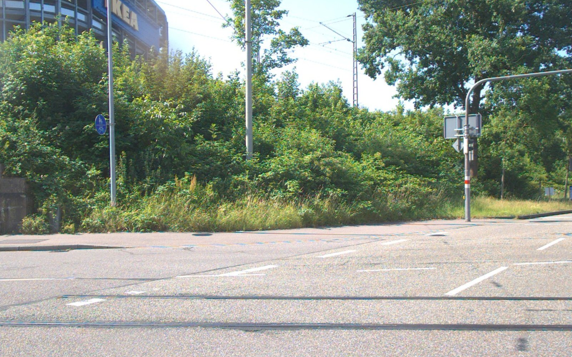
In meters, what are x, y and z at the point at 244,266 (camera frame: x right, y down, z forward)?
(-0.78, 1.57, 10.81)

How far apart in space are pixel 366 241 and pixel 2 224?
1113 centimetres

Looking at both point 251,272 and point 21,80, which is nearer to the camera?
point 251,272

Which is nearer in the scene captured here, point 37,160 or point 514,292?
point 514,292

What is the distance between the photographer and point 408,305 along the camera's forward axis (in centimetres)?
698

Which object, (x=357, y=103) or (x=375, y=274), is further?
(x=357, y=103)

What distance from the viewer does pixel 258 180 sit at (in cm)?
2094

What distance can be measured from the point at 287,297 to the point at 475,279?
10.2 ft

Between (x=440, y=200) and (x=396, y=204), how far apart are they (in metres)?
4.68

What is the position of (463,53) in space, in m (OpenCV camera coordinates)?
(11.32, -7.61, 37.11)

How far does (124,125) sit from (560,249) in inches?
605

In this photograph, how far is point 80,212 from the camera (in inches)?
700

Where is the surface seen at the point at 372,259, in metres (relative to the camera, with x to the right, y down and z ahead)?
(1.69, 1.52, 11.32)

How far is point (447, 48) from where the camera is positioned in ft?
121

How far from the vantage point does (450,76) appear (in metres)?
39.6

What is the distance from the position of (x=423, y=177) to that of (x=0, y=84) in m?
18.3

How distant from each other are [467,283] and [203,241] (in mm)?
9025

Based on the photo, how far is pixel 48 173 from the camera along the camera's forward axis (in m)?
19.3

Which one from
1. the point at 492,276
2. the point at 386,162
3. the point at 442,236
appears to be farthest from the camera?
the point at 386,162

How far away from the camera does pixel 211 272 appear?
10131 mm

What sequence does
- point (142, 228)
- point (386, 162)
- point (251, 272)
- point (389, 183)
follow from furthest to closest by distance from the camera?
point (386, 162), point (389, 183), point (142, 228), point (251, 272)

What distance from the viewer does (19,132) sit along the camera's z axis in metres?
19.0

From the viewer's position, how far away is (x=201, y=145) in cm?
2466
